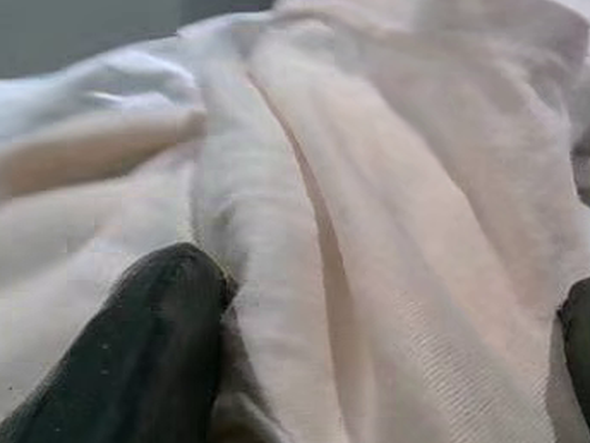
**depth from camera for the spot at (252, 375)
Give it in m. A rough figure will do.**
0.09 m

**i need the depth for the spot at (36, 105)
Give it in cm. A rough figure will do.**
21 cm

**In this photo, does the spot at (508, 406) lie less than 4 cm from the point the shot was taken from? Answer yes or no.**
No

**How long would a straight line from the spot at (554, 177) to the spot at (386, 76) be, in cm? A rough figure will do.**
4 cm

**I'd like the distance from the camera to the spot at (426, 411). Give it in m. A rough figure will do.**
0.08 m

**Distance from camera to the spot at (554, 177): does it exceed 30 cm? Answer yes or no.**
No

